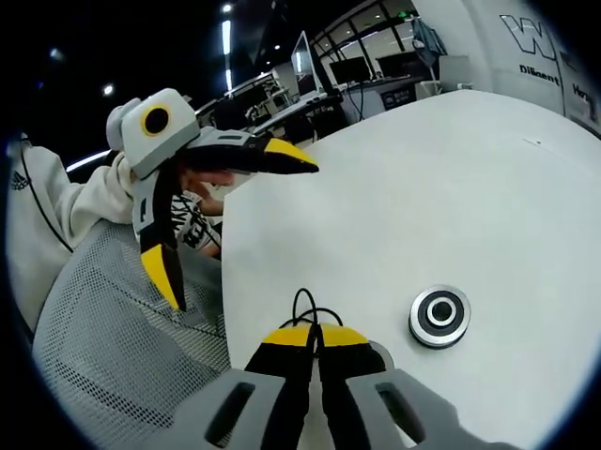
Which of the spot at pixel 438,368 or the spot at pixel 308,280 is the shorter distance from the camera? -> spot at pixel 438,368
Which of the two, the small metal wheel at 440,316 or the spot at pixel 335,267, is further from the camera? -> spot at pixel 335,267
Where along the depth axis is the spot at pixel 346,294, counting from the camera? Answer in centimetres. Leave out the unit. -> 16
